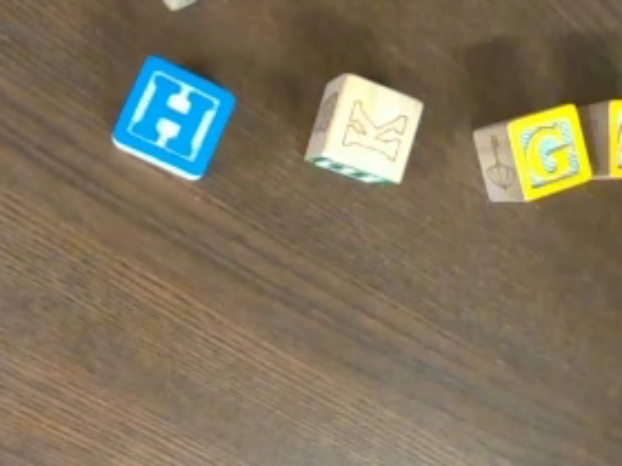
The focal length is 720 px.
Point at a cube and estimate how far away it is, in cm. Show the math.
Pixel: (178, 107)
Edges: (130, 99), (219, 140)
Size in the image = √((219 − 130)² + (140 − 99)²) = 98 px
Real size ≈ 3.0 cm
Distance = focal length × real size / size in the image = 720 × 3.0 / 98 = 22.0 cm
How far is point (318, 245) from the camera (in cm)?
27.8
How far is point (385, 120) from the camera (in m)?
0.251
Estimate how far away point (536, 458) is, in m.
0.315
